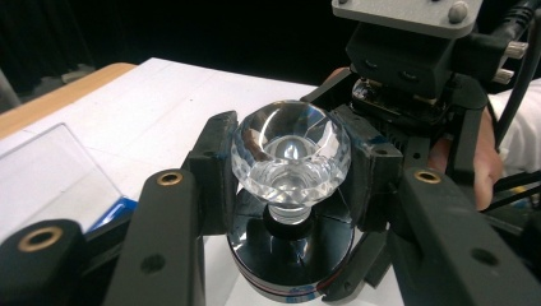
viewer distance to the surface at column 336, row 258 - 0.102 m.
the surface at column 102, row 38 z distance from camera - 1.172 m.
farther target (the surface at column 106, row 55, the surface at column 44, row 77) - The surface at column 44, row 77.
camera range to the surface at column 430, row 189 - 0.070 m.
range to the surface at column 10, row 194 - 0.202 m.
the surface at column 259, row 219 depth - 0.110 m.
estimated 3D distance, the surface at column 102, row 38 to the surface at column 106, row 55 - 0.073 m.
